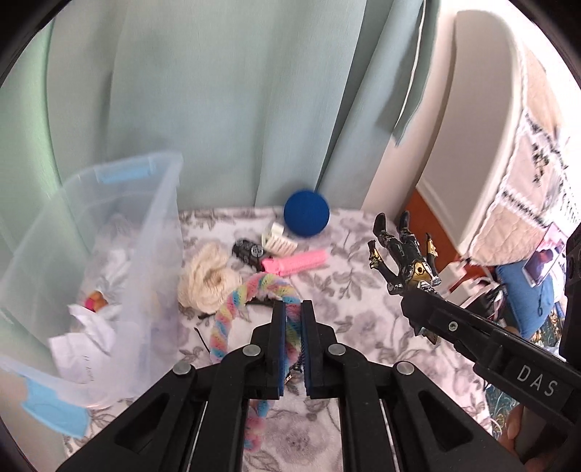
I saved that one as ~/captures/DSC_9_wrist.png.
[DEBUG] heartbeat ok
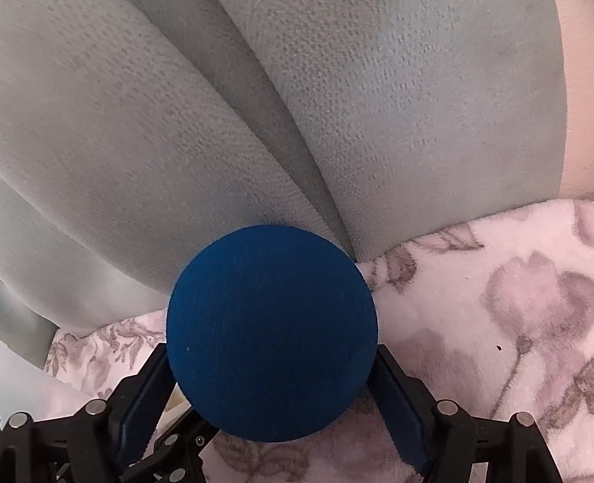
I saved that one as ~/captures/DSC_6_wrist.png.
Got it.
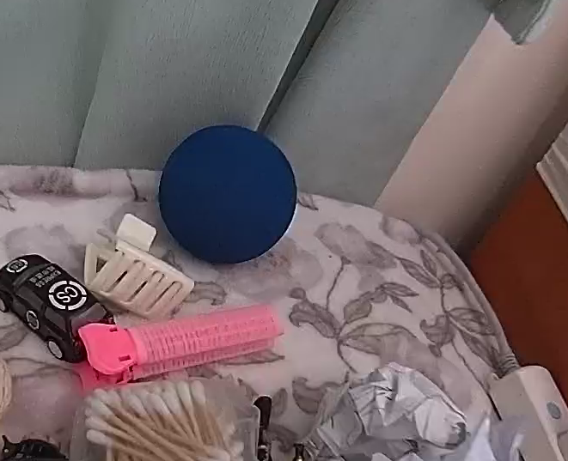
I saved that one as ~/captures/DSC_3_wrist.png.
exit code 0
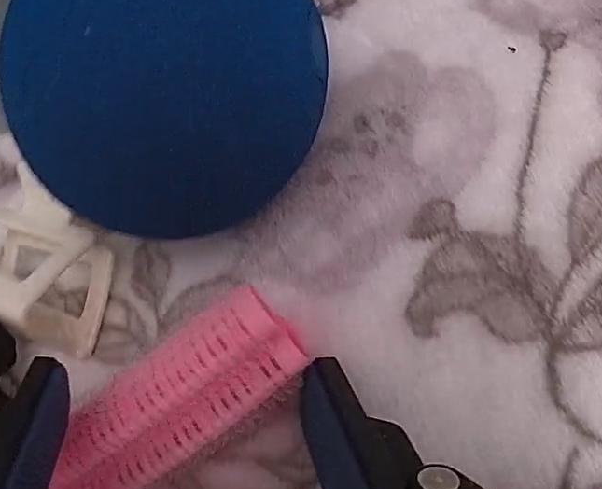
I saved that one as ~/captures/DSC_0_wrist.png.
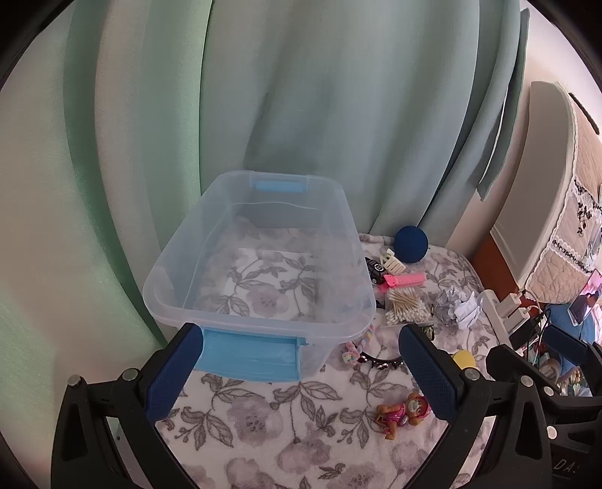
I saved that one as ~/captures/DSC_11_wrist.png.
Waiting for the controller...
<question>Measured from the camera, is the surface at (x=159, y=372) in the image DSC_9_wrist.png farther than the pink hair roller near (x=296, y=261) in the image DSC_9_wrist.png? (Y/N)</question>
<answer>N.</answer>
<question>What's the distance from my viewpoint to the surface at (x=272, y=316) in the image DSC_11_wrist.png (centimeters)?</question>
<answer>38 centimetres.</answer>
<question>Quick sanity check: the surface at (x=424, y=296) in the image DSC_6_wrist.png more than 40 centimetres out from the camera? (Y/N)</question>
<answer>N.</answer>
